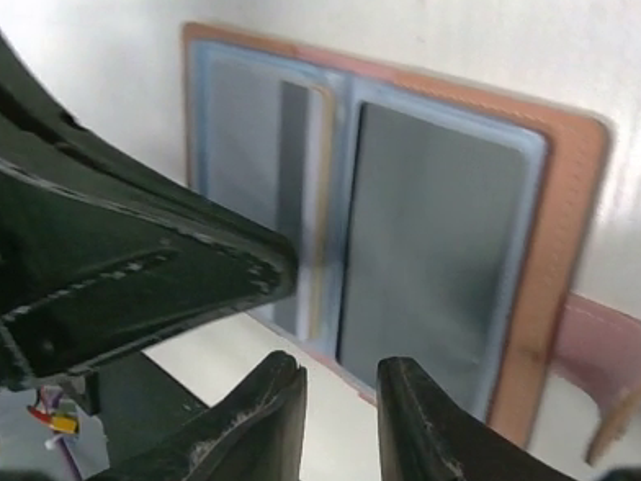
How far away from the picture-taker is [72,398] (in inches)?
17.42

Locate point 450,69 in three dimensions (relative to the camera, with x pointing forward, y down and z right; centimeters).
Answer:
(15.9, -4.2, 3.2)

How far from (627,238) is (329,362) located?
0.382 feet

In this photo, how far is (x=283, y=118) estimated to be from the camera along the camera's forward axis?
20.8cm

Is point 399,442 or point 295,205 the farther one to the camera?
point 295,205

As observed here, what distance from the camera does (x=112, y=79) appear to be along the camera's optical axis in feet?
0.984

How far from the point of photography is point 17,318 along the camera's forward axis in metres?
0.177

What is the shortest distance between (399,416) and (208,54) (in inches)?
6.80

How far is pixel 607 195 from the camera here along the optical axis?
135mm

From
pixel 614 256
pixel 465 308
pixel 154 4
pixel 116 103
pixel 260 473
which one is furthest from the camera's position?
pixel 116 103

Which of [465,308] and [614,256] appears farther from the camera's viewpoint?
[465,308]

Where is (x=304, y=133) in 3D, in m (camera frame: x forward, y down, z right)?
(0.202, -0.033, -0.005)

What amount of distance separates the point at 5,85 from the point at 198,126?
3.00 inches

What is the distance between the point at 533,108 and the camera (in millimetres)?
143

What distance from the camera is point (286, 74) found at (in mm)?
203

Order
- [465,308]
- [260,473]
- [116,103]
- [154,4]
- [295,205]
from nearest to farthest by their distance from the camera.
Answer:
[260,473]
[465,308]
[295,205]
[154,4]
[116,103]

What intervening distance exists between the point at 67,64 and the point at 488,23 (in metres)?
0.250

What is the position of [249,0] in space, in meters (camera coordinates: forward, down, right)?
(0.212, -0.077, -0.023)

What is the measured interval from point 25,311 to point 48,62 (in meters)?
0.217

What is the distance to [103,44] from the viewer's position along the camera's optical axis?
297 millimetres

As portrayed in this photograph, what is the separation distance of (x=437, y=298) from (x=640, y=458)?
6.4 cm

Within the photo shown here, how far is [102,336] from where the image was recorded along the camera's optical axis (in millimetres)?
189

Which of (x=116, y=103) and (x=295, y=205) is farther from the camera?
(x=116, y=103)
